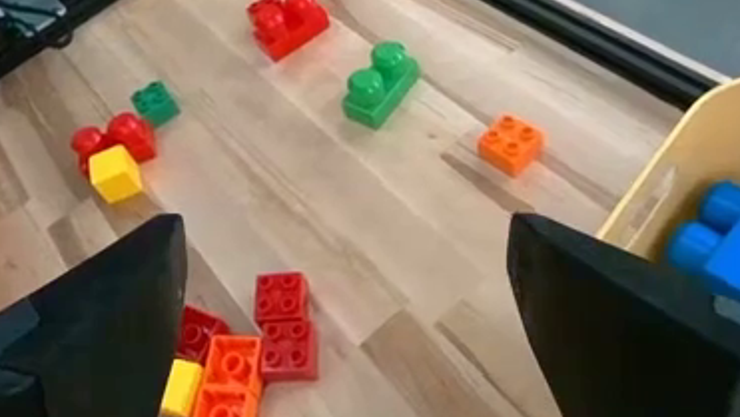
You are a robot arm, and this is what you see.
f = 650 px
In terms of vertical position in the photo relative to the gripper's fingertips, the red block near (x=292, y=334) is further down.
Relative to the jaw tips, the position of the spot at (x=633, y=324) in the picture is lower.
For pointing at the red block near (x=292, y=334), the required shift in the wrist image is down.
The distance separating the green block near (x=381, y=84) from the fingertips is 395mm.
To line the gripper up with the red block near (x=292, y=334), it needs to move 12mm to the left.
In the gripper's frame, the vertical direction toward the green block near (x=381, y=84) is down.
